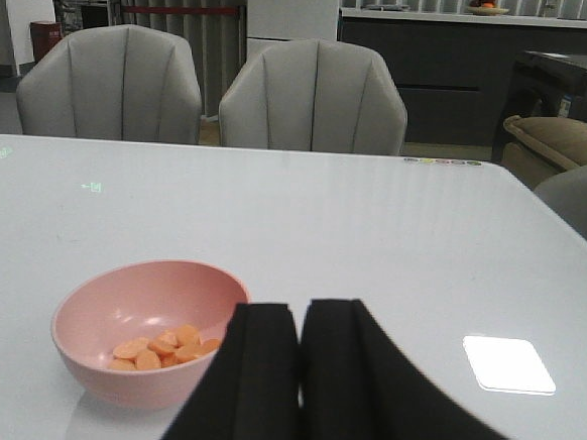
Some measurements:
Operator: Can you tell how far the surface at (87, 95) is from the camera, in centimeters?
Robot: 136 centimeters
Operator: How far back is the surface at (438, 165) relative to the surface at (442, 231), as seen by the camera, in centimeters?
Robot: 24 centimeters
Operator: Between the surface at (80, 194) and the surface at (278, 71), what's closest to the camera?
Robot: the surface at (80, 194)
